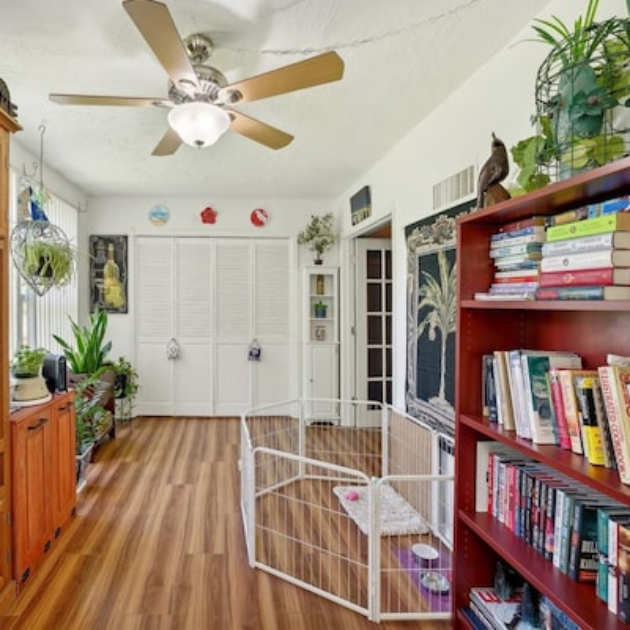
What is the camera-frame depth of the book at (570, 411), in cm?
112.6
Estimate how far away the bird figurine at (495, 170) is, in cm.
143.0
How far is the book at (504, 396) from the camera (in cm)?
134.3
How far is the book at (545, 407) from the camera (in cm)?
123.2
